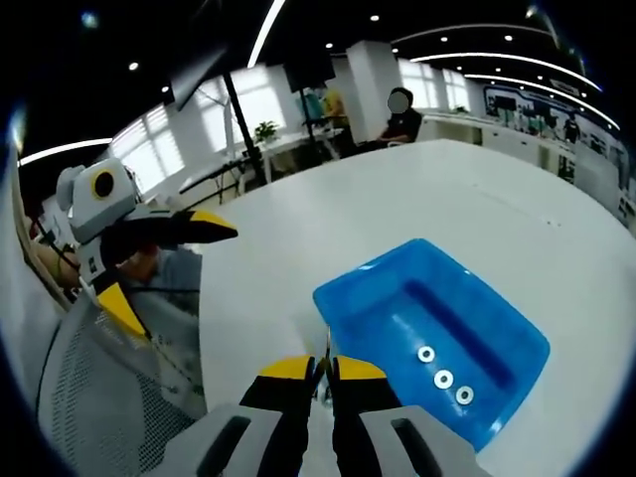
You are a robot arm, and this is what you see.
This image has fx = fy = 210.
The table at pixel (447, 199) is how far from the camera?
(a) 17 centimetres (b) 35 centimetres
-> b
Can you tell how far the surface at (271, 137) is from the camera?
(a) 121 centimetres (b) 27 centimetres (c) 257 centimetres (d) 57 centimetres
-> c
Tell me the distance between the camera and the surface at (221, 90).
(a) 260 centimetres (b) 470 centimetres
-> a
Which is the more distant of the surface at (455, 243) and the surface at (401, 188)?
(a) the surface at (401, 188) (b) the surface at (455, 243)
-> a
How far does the camera sit from the surface at (306, 100)?
(a) 88 centimetres (b) 369 centimetres (c) 229 centimetres (d) 142 centimetres
-> d
Where along the depth axis is the surface at (486, 348), counting from the camera?
(a) 9 centimetres (b) 13 centimetres (c) 6 centimetres
-> b
Report the depth value at the surface at (262, 139).
(a) 257 centimetres (b) 367 centimetres
-> a
Give an estimate of the distance between the surface at (271, 137) and the table at pixel (447, 199).
(a) 134 centimetres (b) 1297 centimetres (c) 286 centimetres (d) 609 centimetres
-> c
